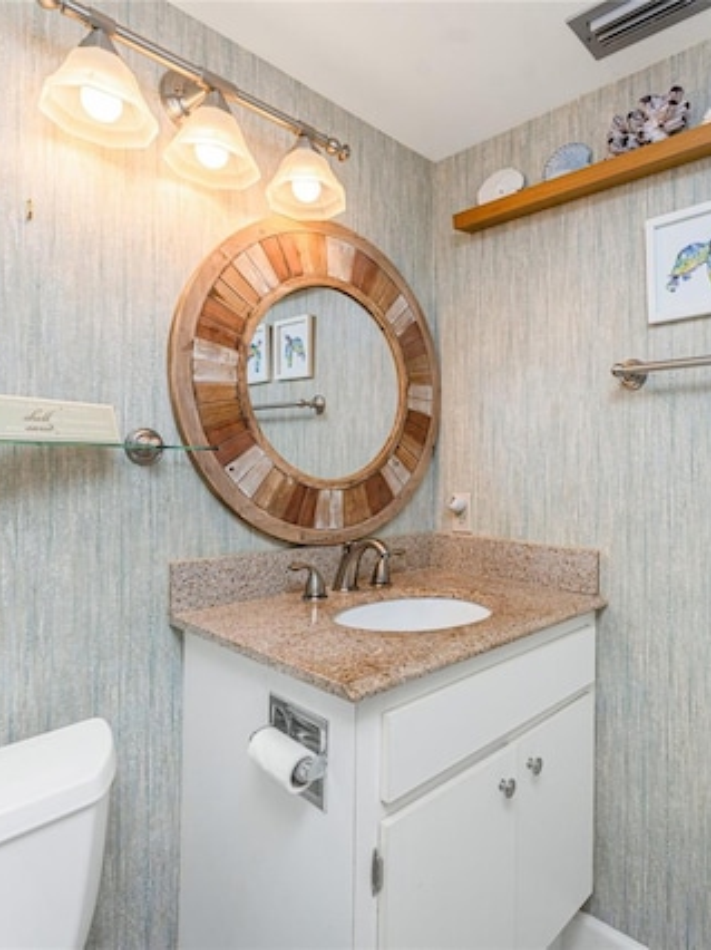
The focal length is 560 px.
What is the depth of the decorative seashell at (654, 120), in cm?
133.8
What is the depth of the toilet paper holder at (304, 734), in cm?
94.1
